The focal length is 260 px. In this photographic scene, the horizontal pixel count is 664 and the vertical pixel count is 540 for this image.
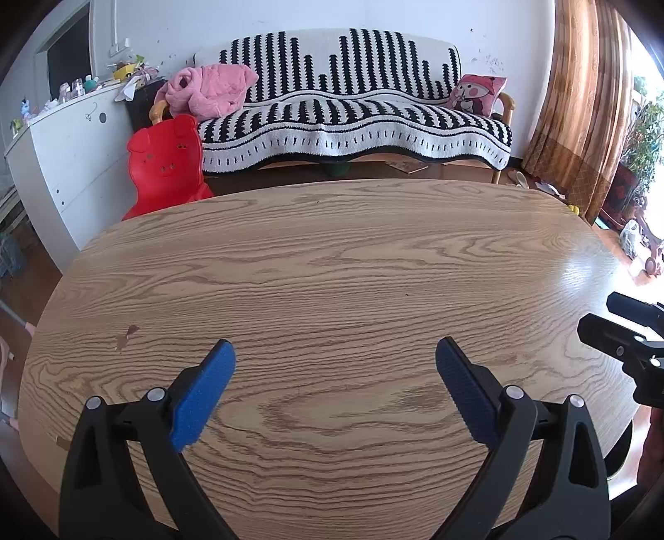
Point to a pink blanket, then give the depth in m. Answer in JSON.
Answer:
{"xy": [207, 89], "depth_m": 0.875}

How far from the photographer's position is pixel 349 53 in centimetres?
104.9

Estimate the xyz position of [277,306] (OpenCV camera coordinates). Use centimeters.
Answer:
(-5.7, 3.8, 25.6)

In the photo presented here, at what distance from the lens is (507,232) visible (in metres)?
0.34

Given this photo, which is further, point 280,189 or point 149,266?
point 280,189

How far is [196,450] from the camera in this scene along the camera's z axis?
0.485 feet

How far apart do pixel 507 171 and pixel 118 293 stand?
2.43 m

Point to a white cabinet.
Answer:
(70, 149)

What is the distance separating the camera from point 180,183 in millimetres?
818

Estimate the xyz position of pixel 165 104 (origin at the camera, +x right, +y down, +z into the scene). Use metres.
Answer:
(-0.757, -0.745, 0.780)

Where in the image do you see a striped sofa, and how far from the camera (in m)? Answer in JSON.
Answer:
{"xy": [353, 112], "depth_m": 0.858}

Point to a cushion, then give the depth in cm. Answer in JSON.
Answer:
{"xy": [477, 93], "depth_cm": 89.2}

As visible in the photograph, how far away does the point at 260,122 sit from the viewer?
83.1cm

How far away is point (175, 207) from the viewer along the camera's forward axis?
0.41 meters

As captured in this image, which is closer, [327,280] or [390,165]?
[327,280]

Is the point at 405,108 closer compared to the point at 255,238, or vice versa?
the point at 255,238

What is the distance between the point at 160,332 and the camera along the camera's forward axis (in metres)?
0.23

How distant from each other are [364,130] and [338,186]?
58.3cm

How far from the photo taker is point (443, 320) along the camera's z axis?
0.24m

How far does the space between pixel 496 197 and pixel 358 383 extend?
45.1 cm

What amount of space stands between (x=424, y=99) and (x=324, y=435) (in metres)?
1.60

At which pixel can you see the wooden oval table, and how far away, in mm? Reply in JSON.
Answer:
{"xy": [332, 266], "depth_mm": 295}

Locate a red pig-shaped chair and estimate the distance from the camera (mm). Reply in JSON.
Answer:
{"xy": [165, 162], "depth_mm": 785}
